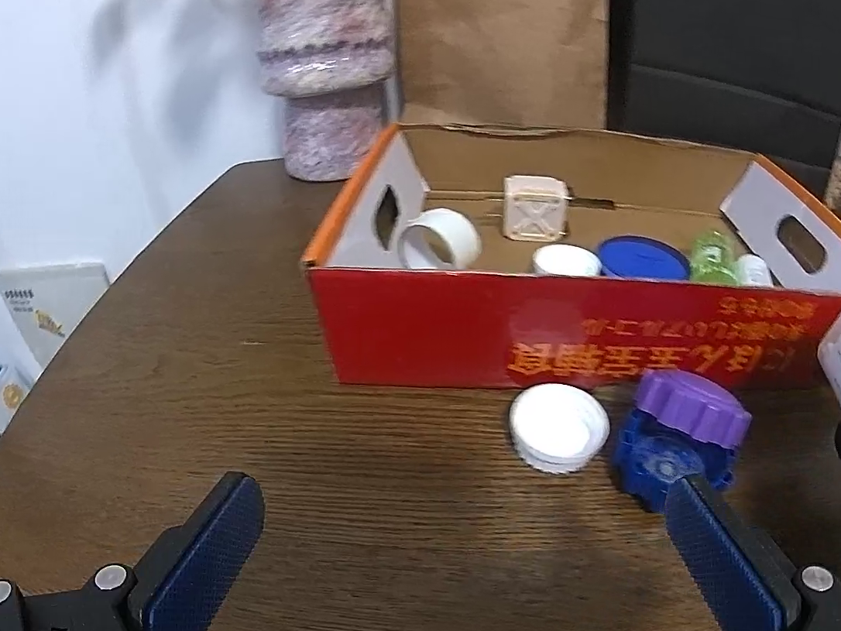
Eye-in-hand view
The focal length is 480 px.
Input: Suppose the image is mirrored across its vertical midline. Is the white cap at (558,426) then right or left of centre?
Output: Left
Input: Suppose the picture is shown in a mirror. Does the white cap at (558,426) then appear on the left?
Output: Yes
